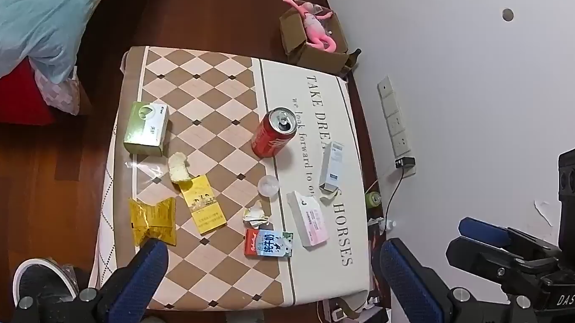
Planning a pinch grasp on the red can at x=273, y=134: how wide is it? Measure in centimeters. Approximately 6.2 centimeters.
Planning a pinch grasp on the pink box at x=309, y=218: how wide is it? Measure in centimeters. Approximately 5.7 centimeters.
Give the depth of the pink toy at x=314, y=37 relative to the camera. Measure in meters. Approximately 1.105 meters.
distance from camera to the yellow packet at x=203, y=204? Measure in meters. Approximately 0.451 meters.
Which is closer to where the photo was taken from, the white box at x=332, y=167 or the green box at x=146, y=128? The green box.
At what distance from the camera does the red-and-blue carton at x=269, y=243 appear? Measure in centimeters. Approximately 44.8 centimeters.
